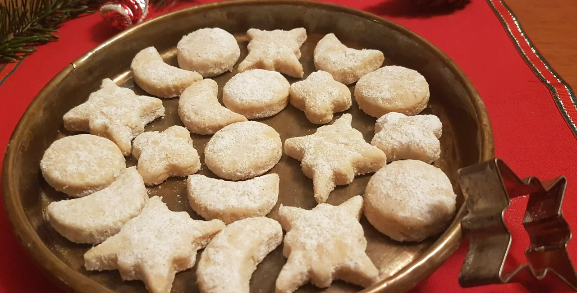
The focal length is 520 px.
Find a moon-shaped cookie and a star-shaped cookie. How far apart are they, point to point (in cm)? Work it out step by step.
Moon-shaped cookie: at (100, 210), depth ≈ 26.9 cm
Star-shaped cookie: at (334, 156), depth ≈ 29.2 cm
Gap across the image ≈ 12.6 cm
Depth gap = 29.2 - 26.9 = 2.3 cm
Straight-line distance = √(gap across the image² + depth gap²) = √(12.6² + 2.3²) = 12.8 cm
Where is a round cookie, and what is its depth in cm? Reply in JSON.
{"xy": [409, 200], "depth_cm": 26.2}
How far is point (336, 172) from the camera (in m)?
0.288
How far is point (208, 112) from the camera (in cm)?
32.2
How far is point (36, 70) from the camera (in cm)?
38.7
